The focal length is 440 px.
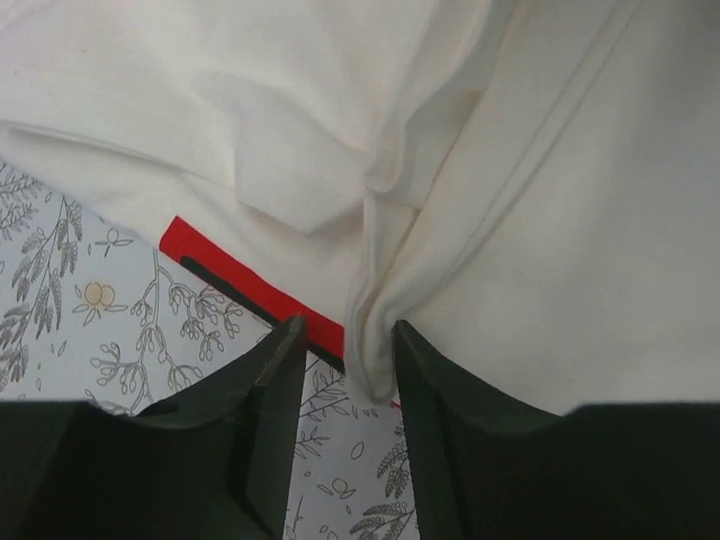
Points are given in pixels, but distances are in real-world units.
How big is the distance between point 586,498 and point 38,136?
0.761 feet

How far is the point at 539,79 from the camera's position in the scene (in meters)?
0.149

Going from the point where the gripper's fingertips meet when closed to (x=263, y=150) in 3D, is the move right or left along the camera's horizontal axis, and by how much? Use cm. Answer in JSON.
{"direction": "left", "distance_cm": 3.1}

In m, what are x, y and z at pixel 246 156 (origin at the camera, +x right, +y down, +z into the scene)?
(-0.039, -0.044, 0.164)

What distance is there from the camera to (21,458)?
31 millimetres

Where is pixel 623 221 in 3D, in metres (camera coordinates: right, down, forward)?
(0.093, -0.018, 0.150)

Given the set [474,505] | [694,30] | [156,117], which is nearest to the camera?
[474,505]

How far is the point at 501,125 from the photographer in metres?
0.153

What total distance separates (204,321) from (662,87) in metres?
0.191

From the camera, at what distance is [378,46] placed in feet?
0.514

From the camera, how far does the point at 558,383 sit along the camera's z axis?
154mm

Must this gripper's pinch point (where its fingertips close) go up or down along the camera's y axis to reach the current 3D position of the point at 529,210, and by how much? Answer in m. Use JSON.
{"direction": "up", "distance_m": 0.040}

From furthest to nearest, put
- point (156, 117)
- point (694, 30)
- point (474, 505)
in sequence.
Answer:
point (156, 117)
point (694, 30)
point (474, 505)

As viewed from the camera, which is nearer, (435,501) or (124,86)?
(435,501)

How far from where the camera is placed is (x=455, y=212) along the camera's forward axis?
15.5cm

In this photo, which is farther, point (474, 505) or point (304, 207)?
point (304, 207)

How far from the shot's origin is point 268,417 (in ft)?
0.284

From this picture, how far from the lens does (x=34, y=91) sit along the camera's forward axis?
0.581ft

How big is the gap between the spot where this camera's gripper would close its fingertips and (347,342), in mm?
10

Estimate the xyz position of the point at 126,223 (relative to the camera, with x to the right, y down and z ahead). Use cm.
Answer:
(-9.7, -2.2, 19.0)

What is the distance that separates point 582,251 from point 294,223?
0.102 meters

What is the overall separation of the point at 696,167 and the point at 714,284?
0.039 meters

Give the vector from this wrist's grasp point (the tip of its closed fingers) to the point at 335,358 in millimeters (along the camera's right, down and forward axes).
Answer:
(-5, 15, 21)

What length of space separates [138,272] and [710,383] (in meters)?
0.223

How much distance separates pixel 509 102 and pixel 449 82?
0.023 metres

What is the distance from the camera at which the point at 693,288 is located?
0.144m

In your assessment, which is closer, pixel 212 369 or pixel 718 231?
pixel 718 231
